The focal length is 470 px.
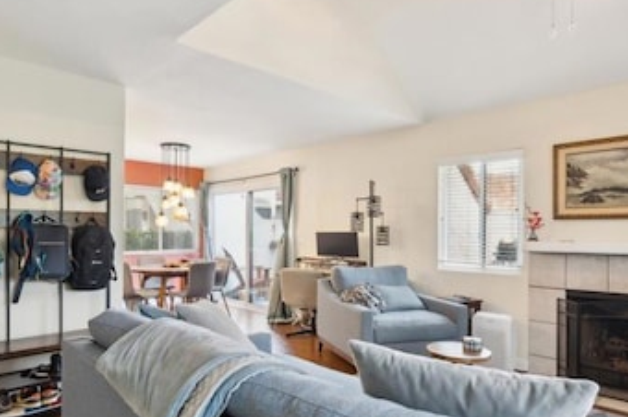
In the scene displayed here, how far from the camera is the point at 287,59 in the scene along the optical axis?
3.81 meters

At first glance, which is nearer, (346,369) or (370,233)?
(346,369)

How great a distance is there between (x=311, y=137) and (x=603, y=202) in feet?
10.8

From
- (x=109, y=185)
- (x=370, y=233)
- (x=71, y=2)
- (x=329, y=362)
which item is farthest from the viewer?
(x=370, y=233)

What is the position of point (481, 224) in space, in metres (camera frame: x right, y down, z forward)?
(1.68, 0.18, 4.75)

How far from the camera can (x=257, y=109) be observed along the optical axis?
4.64m

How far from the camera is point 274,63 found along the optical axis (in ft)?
12.1

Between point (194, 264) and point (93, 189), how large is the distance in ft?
7.55

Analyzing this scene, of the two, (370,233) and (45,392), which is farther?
(370,233)

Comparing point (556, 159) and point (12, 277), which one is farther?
point (556, 159)

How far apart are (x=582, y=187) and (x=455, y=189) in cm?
125

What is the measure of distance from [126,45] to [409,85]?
2.64 meters

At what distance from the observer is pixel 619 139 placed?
12.6ft

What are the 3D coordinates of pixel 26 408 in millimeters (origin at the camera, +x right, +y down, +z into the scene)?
(-1815, 1275, 2888)

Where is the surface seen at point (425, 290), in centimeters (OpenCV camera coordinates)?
(123, 92, 513)

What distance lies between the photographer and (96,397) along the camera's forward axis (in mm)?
1740

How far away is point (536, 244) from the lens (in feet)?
13.4

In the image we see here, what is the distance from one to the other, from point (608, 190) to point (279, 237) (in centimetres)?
434

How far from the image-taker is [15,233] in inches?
127

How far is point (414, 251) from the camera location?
17.3 feet

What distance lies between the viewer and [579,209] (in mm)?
4036

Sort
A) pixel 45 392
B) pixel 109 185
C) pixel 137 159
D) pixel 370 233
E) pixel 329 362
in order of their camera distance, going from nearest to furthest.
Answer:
pixel 45 392, pixel 109 185, pixel 329 362, pixel 370 233, pixel 137 159

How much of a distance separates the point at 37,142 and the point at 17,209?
1.61ft
